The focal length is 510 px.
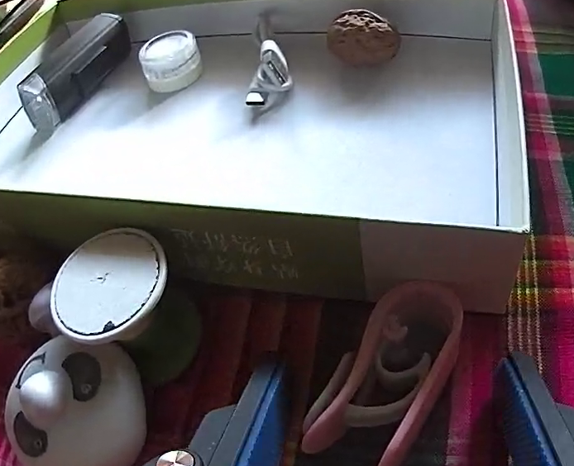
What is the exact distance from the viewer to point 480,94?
0.185m

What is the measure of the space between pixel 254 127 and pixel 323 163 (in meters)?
0.036

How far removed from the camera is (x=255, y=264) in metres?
0.133

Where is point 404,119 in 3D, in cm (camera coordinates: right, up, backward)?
(4.3, 4.2, -18.2)

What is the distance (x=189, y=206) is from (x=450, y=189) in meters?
0.084

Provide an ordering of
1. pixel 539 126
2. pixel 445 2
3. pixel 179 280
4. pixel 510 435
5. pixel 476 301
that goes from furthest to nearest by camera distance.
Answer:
pixel 445 2, pixel 539 126, pixel 179 280, pixel 476 301, pixel 510 435

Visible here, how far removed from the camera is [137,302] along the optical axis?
4.53 inches

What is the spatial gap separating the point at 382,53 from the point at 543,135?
72 mm

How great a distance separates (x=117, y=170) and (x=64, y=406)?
0.105m

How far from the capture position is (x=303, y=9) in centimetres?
22.3

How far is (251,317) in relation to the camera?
0.471 ft

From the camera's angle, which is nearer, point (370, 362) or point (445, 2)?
point (370, 362)

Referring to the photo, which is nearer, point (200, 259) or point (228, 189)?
point (200, 259)

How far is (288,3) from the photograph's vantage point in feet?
0.733

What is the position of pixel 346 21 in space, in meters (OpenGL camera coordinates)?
(0.022, 0.086, -0.194)

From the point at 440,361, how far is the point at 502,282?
26mm

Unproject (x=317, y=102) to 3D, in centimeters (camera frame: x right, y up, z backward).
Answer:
(1.1, 5.1, -19.7)

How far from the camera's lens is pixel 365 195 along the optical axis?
0.162 meters

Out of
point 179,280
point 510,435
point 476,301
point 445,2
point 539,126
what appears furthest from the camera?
point 445,2

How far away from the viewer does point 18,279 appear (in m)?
0.140

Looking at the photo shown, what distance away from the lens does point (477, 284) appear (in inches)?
4.65

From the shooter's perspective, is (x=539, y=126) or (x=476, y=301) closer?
(x=476, y=301)

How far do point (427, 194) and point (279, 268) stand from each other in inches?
2.24
